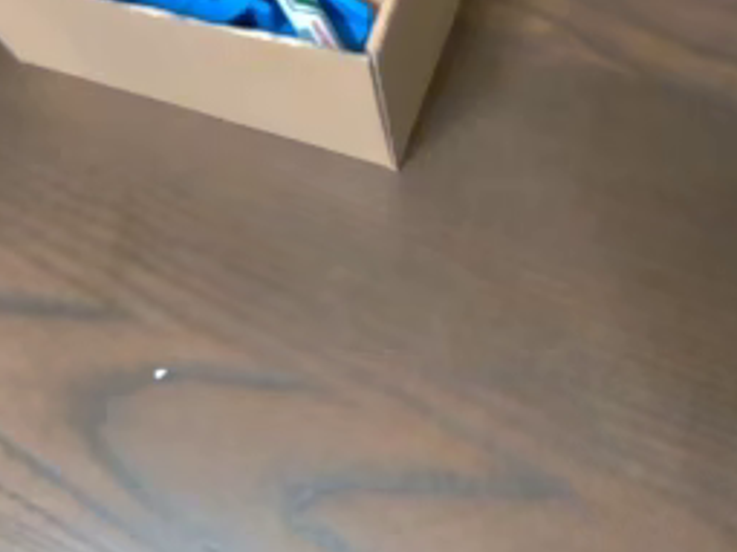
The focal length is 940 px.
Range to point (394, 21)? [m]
0.335
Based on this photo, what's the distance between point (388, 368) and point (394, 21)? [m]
0.140
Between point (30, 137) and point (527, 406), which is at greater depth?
point (30, 137)
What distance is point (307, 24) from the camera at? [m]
0.405
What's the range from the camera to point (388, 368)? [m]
0.390
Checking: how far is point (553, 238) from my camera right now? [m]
0.399
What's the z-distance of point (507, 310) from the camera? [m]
0.392
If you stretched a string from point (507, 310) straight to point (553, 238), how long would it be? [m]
0.037
